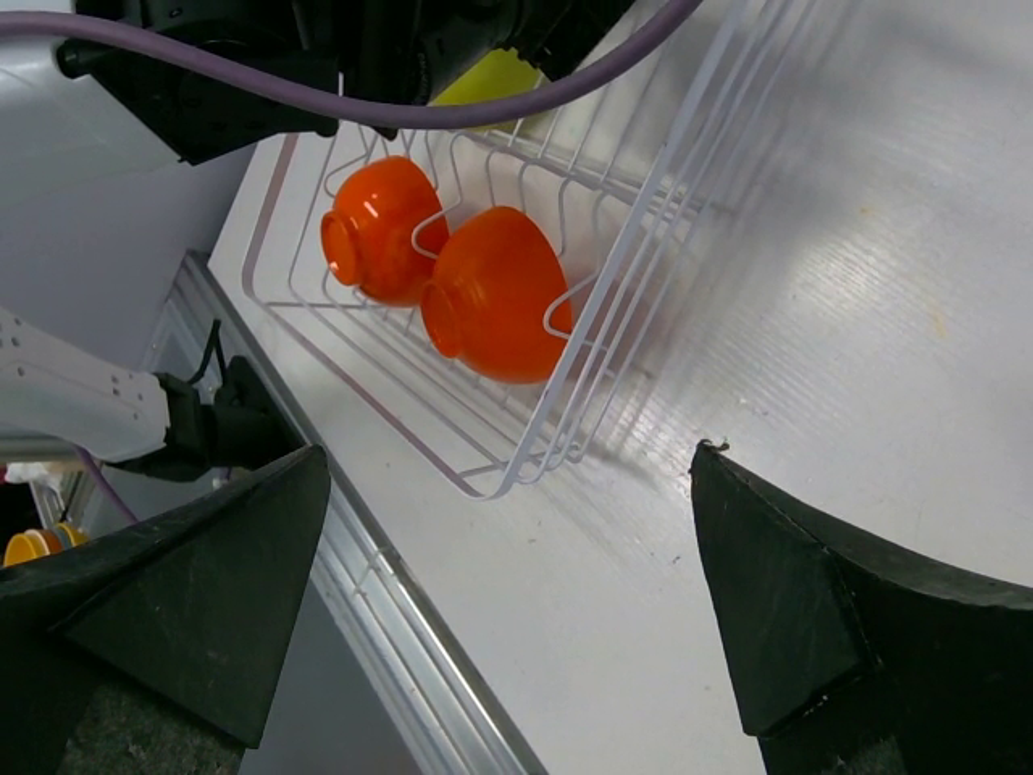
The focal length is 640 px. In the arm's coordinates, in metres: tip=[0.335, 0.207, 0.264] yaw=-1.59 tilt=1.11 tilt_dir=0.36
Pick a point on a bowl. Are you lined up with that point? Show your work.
Bowl: pixel (389, 197)
Going straight down, the gripper lands at: (798, 458)
Error right in the image ≈ -0.228 m
Error up in the image ≈ 0.173 m
Image right, in the arm's axes = (cos(yaw), sin(yaw)) = (cos(-1.59), sin(-1.59)) = (-0.019, -1.000)
Image up, in the arm's axes = (-sin(yaw), cos(yaw)) = (1.000, -0.019)
Move = error right × image right + error up × image up = -0.228 × (-0.019, -1.000) + 0.173 × (1.000, -0.019) = (0.177, 0.225) m
New position = tip + move = (0.335, 0.207) + (0.177, 0.225) = (0.512, 0.432) m
Distance to move = √(0.177² + 0.225²) = 0.286 m
Lined up (within 0.02 m)? 0.286 ≥ 0.02, so no
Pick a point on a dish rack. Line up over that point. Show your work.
Dish rack: pixel (622, 173)
Going straight down, the gripper lands at: (798, 458)
Error right in the image ≈ -0.104 m
Error up in the image ≈ 0.190 m
Image right, in the arm's axes = (cos(yaw), sin(yaw)) = (cos(-1.59), sin(-1.59)) = (-0.019, -1.000)
Image up, in the arm's axes = (-sin(yaw), cos(yaw)) = (1.000, -0.019)
Move = error right × image right + error up × image up = -0.104 × (-0.019, -1.000) + 0.190 × (1.000, -0.019) = (0.192, 0.100) m
New position = tip + move = (0.335, 0.207) + (0.192, 0.100) = (0.527, 0.307) m
Distance to move = √(0.192² + 0.100²) = 0.216 m
Lined up before moving (within 0.02 m)? 0.216 ≥ 0.02, so no
